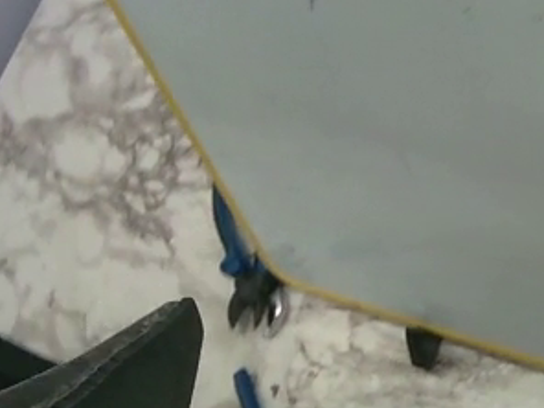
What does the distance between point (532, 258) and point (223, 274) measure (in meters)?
0.30

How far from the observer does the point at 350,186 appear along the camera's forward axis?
1.225ft

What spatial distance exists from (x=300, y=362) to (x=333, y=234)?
125mm

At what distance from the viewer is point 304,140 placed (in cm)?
36.7

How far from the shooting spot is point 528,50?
0.786ft

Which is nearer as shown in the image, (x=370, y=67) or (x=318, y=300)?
(x=370, y=67)

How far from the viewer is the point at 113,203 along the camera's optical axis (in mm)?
685

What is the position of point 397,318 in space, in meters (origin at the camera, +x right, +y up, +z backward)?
(0.080, -0.073, -0.452)

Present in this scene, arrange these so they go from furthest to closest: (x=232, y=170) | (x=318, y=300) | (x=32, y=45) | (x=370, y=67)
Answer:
(x=32, y=45), (x=318, y=300), (x=232, y=170), (x=370, y=67)

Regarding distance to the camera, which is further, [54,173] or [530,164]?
[54,173]

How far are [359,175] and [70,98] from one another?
1.653 feet

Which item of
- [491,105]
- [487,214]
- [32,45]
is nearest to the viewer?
[491,105]

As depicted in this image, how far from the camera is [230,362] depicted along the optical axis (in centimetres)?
53.8

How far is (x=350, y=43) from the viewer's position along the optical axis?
11.59 inches

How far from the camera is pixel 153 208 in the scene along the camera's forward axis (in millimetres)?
651

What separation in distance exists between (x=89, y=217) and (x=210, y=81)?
349mm

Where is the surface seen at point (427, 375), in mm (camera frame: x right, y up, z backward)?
(98, -109, -445)

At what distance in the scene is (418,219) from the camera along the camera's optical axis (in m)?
0.36

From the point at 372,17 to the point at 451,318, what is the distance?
0.670 feet

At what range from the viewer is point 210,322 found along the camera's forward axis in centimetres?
56.4

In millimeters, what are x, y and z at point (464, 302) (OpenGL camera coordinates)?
(106, -55, -388)

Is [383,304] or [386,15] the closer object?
[386,15]
